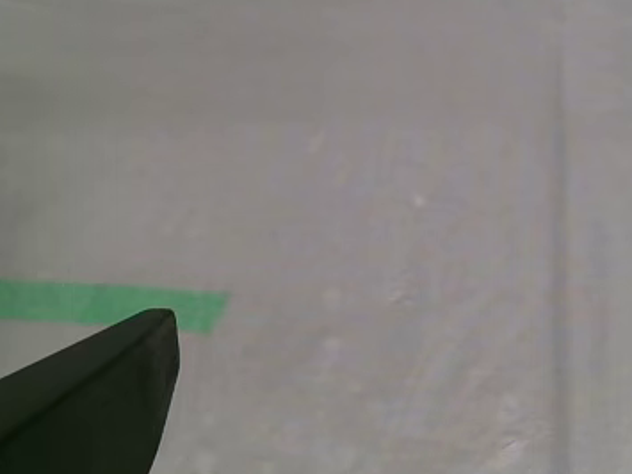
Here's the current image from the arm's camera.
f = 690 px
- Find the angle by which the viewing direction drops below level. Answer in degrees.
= 80
